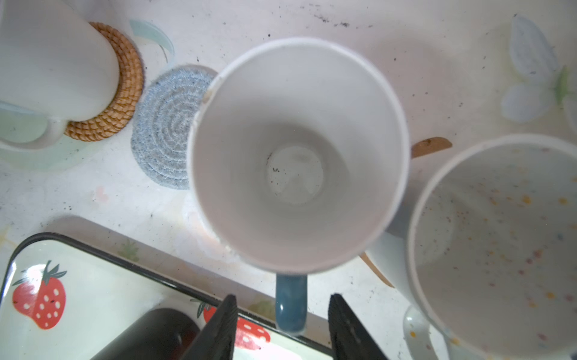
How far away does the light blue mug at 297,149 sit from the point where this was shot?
Estimated at 17.7 cm.
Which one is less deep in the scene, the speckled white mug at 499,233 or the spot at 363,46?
The closer one is the speckled white mug at 499,233.
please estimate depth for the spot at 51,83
I'd say 14.5 cm.
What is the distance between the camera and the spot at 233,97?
About 8.2 cm.
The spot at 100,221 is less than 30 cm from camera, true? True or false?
true
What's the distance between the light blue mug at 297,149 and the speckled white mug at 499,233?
Approximately 14.6 cm.
